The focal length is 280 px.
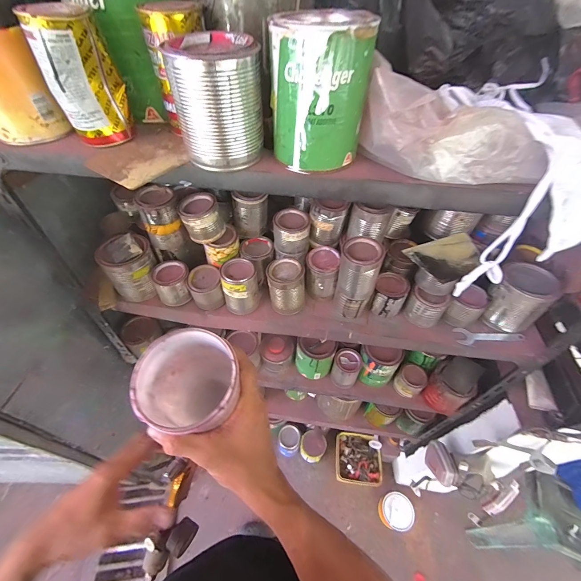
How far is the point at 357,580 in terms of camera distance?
291 millimetres

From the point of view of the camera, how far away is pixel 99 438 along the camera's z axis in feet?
2.71

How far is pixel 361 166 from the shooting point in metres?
0.36

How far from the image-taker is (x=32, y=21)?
0.28m

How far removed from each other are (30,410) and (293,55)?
800 mm

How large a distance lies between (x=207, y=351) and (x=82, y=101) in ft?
1.13

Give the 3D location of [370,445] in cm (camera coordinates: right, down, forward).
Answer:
(36.4, 70.0, 127.5)

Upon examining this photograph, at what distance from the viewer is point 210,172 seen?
35.6 cm

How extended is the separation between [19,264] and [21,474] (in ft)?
3.07

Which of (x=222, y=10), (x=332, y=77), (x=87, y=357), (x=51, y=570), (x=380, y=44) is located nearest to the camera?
(x=332, y=77)

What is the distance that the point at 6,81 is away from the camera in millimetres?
342

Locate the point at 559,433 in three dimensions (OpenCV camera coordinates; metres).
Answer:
(0.566, 0.301, 0.593)

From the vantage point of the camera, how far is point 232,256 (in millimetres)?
600

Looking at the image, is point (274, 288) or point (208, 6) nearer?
point (208, 6)

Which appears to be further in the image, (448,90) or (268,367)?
(268,367)

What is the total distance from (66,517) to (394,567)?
1.36 meters

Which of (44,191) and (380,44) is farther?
(44,191)

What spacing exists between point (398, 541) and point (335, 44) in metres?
1.61

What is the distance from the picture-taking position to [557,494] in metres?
0.94

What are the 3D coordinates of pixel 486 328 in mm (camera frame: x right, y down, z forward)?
(411, 80, 592)

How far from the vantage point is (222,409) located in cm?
26.1

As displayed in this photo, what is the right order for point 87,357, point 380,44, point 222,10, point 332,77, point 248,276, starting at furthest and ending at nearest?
1. point 87,357
2. point 248,276
3. point 380,44
4. point 222,10
5. point 332,77

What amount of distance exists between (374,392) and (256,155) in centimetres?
72.9
